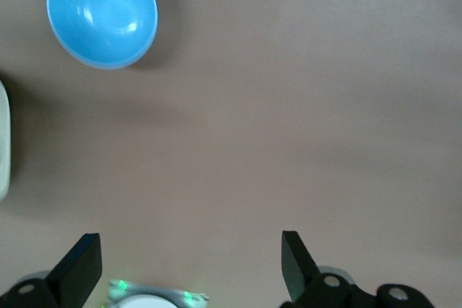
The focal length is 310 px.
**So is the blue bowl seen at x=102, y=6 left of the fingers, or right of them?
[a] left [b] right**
[a]

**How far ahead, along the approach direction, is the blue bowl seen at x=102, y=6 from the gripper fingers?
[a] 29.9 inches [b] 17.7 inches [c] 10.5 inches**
[c]

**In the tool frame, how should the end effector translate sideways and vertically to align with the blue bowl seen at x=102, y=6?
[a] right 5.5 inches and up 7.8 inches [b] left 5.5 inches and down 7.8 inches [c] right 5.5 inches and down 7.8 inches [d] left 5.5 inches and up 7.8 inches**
[d]

